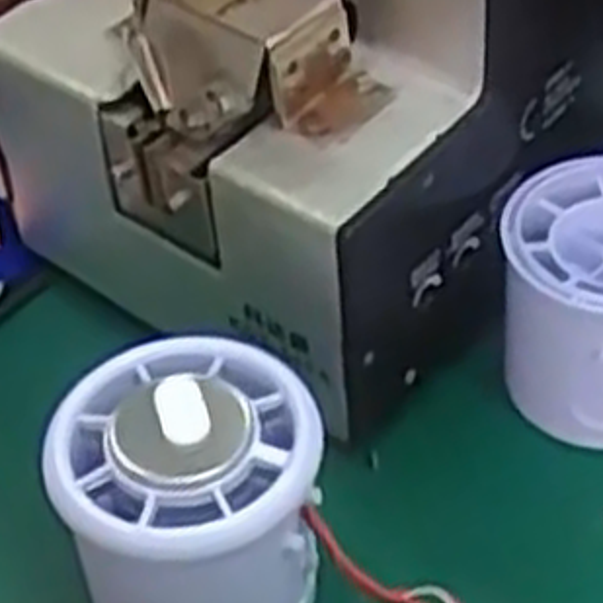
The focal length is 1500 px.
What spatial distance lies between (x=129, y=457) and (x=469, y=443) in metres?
0.10

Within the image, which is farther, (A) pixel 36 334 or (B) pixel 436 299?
(A) pixel 36 334

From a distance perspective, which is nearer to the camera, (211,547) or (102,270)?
(211,547)

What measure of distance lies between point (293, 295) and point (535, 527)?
0.260 ft

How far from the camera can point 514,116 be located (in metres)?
0.36

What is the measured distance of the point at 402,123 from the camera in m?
0.34

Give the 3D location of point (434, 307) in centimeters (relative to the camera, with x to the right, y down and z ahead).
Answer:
(3.3, 0.1, 37.1)

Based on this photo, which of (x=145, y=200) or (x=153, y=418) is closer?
(x=153, y=418)

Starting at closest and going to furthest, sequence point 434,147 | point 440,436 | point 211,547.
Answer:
point 211,547 → point 434,147 → point 440,436

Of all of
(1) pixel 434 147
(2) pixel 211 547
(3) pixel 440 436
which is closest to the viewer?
(2) pixel 211 547

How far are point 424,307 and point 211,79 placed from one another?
0.250 feet

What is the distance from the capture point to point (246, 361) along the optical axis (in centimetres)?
33.2

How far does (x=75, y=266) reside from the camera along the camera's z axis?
0.42 m

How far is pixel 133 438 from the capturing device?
0.31 metres

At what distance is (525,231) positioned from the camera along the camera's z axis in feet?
1.19

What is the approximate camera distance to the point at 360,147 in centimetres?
33.7

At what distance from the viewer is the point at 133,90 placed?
1.175ft

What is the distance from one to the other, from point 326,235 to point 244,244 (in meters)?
0.04

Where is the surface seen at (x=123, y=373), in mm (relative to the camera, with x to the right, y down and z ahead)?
(-38, 15, 327)

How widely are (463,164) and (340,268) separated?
4.5cm

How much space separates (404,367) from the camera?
1.222 ft

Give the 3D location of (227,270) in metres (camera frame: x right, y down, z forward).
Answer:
(-0.018, -0.008, 0.365)

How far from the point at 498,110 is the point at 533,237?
0.03 m
